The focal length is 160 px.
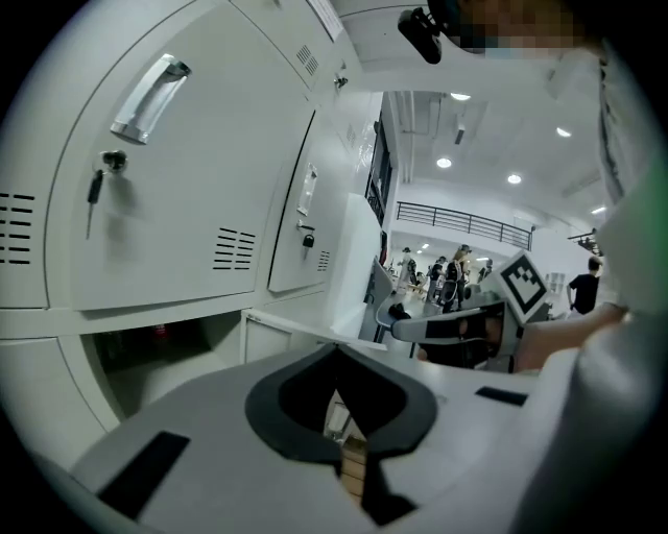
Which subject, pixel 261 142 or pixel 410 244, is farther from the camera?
pixel 410 244

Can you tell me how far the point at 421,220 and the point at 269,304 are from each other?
23.317 feet

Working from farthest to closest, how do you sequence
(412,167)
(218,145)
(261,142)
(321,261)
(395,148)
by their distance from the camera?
(412,167), (395,148), (321,261), (261,142), (218,145)

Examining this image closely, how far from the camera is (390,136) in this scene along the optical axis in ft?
12.683

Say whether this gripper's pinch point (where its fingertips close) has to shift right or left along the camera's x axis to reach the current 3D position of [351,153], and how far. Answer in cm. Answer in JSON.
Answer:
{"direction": "right", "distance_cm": 5.5}

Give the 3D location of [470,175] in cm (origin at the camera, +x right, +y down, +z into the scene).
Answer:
(528.3, -352.7, 444.1)

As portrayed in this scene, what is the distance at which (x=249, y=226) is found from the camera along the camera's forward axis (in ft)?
0.757

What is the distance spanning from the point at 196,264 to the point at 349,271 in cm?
53.0

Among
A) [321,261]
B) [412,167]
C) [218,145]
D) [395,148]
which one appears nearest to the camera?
[218,145]

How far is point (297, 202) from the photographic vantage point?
0.967 feet

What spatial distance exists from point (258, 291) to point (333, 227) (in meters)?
0.304

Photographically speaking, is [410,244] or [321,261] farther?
[410,244]

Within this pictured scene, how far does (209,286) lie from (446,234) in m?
7.404

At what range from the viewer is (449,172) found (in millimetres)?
4926

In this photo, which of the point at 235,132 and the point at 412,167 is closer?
the point at 235,132

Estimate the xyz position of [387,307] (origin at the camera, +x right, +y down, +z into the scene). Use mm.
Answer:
(440, 330, 1221)

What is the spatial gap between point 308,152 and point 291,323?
1.128 ft

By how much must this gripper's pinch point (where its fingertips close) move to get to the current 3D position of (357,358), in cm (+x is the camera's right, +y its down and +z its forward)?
(0.6, -0.1, -2.8)

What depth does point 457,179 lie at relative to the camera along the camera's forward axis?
5.103 metres

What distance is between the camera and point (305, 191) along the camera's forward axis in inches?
11.97

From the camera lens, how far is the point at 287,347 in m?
0.253

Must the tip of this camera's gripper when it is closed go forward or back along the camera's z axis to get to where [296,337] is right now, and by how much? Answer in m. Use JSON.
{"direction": "forward", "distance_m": 0.136}

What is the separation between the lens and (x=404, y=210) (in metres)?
6.174

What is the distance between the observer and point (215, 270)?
0.191 metres

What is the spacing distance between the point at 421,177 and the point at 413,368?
8022mm

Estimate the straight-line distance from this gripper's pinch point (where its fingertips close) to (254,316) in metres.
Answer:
0.210

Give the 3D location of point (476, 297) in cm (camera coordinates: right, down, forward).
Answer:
(17.7, 3.9, 15.4)
